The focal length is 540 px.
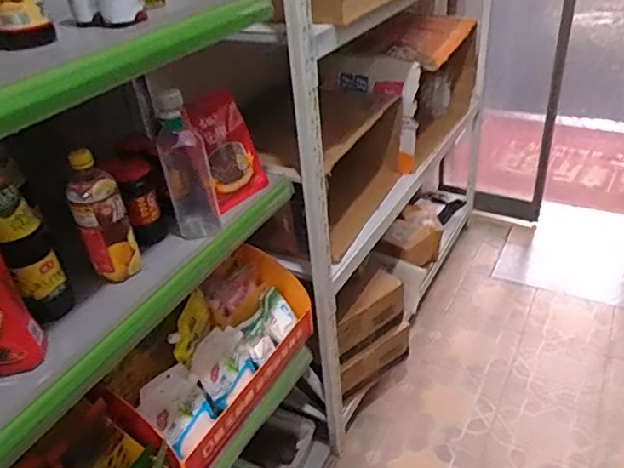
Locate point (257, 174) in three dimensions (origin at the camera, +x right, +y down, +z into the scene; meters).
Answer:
(-0.102, -0.112, 1.014)

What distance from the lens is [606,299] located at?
2027 millimetres

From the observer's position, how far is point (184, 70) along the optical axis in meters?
0.792

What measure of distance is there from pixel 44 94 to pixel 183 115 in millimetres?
276

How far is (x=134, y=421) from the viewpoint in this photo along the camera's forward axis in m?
0.891

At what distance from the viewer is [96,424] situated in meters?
0.864

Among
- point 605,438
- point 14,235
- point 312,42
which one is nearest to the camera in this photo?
point 14,235

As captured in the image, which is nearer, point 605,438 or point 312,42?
point 312,42

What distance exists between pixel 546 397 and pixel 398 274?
0.602 m

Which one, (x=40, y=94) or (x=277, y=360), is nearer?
(x=40, y=94)

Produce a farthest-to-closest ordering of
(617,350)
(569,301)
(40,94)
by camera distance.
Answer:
(569,301) → (617,350) → (40,94)

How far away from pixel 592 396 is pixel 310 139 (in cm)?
126.8

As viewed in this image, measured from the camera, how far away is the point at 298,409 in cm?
143.2

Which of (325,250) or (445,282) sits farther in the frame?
(445,282)

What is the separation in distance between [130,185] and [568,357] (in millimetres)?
1554

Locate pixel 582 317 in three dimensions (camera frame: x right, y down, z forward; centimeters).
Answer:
(97.9, 30.4, 194.2)

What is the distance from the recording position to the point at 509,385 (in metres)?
1.725

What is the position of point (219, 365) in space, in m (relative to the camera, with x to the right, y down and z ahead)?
(-0.188, 0.267, 1.088)

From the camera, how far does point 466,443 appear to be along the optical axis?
157.5 centimetres

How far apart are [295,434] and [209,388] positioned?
1.419ft

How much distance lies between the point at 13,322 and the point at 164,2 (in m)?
0.515

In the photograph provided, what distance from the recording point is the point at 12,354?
0.664 meters

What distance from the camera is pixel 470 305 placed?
200.6 centimetres
